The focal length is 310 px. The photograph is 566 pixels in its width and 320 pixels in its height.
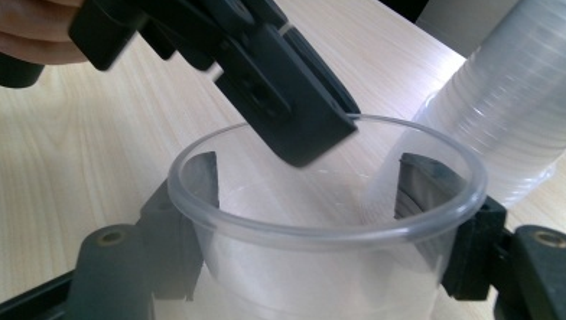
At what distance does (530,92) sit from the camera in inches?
5.01

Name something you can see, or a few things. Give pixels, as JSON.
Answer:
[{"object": "single clear cup", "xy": [322, 235]}]

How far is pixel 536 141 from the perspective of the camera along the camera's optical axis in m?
0.14

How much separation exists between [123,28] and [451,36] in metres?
1.79

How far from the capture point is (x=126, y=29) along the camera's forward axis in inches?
3.68

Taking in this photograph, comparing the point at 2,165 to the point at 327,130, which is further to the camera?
the point at 2,165

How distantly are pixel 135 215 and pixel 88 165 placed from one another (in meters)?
0.05

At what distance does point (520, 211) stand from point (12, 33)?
0.35 meters

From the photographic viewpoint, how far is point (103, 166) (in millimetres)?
208

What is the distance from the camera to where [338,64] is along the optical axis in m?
0.38

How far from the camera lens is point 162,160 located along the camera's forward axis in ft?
0.73

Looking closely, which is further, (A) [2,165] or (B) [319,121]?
(A) [2,165]

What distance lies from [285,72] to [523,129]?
0.11 m

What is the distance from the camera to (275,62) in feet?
0.28

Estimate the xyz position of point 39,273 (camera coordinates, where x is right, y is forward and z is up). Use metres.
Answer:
(-0.124, 0.158, -0.058)

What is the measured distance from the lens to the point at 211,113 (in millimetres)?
268

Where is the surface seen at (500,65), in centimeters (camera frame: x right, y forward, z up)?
(9.4, 13.5, 4.1)

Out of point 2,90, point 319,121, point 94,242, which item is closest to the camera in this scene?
point 94,242
